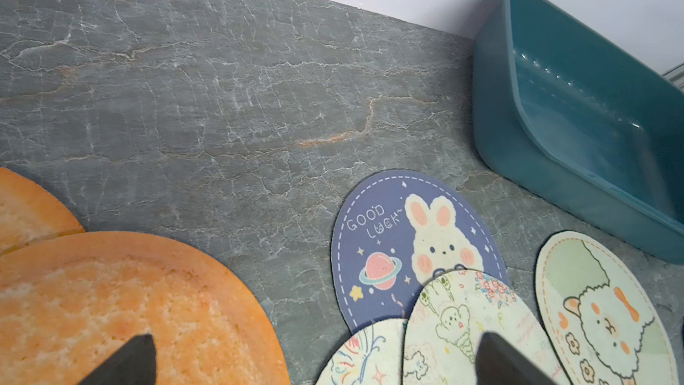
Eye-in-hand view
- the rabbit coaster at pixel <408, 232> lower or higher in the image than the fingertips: Higher.
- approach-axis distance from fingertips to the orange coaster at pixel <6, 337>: 52mm.
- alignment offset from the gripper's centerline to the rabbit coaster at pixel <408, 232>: 91mm right; 89mm down.
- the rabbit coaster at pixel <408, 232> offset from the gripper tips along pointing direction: 172mm.
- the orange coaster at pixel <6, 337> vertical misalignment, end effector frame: 61mm down.
